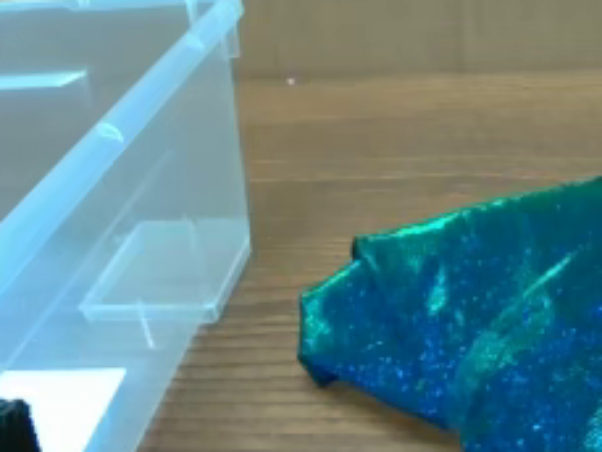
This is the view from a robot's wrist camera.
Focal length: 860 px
<question>Of point 374,424 and point 461,201, which has the smaller depth? Answer in a sentence.</question>
<answer>Comparing point 374,424 with point 461,201, the nearer to the camera is point 374,424.</answer>
<question>Along the viewing direction, how far away is point 269,264? Answer in a sentence.</question>
<answer>The z-distance from the camera to point 269,264 is 18.2 inches.</answer>
<question>is point 74,285 behind point 9,180 depth-wise
Answer yes or no.</question>
<answer>no</answer>
